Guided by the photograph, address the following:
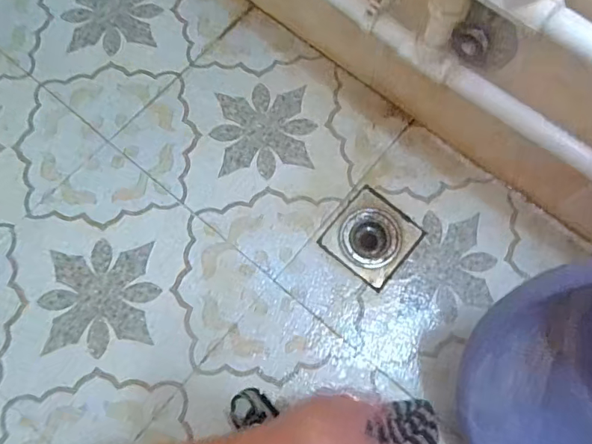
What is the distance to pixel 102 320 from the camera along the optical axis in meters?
0.586

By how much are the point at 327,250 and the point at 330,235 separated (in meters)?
0.021

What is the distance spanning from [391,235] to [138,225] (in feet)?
1.066

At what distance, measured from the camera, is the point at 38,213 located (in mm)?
625

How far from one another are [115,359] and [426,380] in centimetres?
36.7

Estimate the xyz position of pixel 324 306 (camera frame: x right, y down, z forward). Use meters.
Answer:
(0.036, 0.103, 0.588)

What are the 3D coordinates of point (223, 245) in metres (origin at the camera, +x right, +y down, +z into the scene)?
(-0.092, 0.030, 0.613)

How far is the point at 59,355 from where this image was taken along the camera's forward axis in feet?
1.887

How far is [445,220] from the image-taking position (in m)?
0.616

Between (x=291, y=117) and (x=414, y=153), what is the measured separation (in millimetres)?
175

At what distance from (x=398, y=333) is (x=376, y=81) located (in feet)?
1.109

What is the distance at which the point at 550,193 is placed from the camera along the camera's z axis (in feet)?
1.895

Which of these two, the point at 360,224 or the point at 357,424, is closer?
the point at 357,424

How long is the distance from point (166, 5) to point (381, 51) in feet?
1.096

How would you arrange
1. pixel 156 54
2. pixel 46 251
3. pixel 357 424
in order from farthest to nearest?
1. pixel 156 54
2. pixel 46 251
3. pixel 357 424

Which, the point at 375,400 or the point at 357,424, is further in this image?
the point at 375,400

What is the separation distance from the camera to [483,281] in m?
0.580

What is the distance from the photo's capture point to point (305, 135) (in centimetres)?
65.4

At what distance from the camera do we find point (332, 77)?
2.214 ft

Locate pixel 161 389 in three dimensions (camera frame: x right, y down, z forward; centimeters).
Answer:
(-15.5, 19.4, 56.5)

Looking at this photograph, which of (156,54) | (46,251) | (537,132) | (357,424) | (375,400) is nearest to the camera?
(357,424)

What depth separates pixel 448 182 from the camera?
2.073ft

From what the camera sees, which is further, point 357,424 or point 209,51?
point 209,51
